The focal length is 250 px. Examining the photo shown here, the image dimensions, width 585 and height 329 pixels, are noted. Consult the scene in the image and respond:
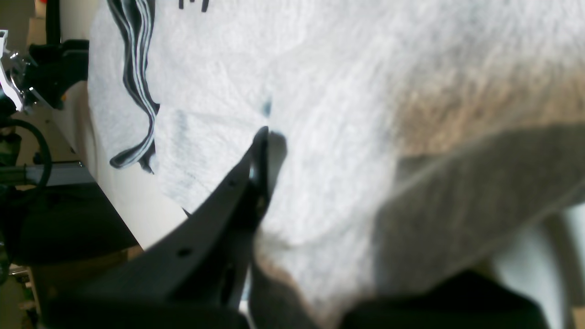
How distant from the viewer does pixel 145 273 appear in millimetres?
51

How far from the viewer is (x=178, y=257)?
2.19 inches

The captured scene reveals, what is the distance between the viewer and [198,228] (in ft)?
0.213

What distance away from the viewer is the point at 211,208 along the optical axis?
2.87 inches
